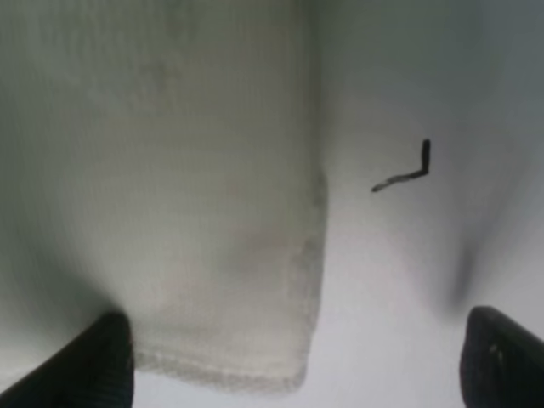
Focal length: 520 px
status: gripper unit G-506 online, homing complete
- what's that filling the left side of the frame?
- a piece of cloth, maybe a towel
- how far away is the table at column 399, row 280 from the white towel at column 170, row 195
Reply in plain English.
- The vector from the white towel at column 170, row 195 to the table at column 399, row 280 has a length of 5.5 centimetres.
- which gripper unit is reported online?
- G-506
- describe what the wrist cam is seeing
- A blurry close-up of a pale cloth on a white surface with a small black angled mark beside it, and dark gripper tips at the bottom corners.
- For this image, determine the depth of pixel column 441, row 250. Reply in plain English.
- Along the camera's viewing axis, pixel column 441, row 250 is 11.5 centimetres out.
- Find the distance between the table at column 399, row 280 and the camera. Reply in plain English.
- The z-distance from the camera to the table at column 399, row 280 is 11.9 centimetres.
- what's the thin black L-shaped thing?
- a black mark, looks drawn on
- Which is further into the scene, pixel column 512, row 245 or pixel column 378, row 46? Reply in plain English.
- When pixel column 512, row 245 and pixel column 378, row 46 are compared by camera distance, the farther is pixel column 512, row 245.
